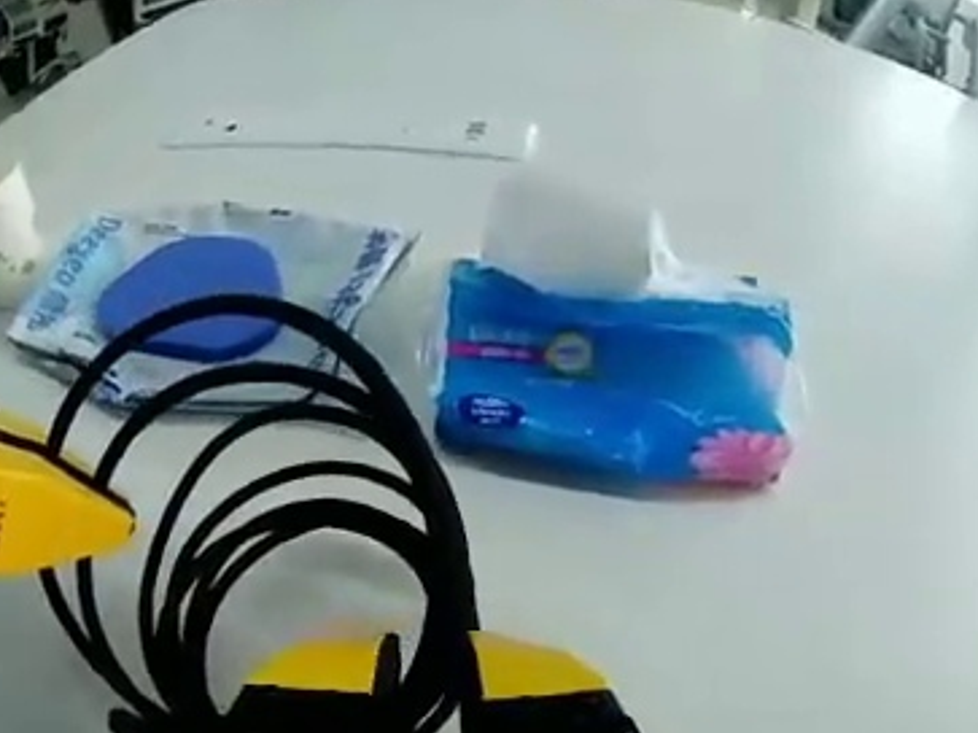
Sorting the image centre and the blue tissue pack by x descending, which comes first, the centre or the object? The object
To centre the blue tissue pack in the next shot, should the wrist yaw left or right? Right
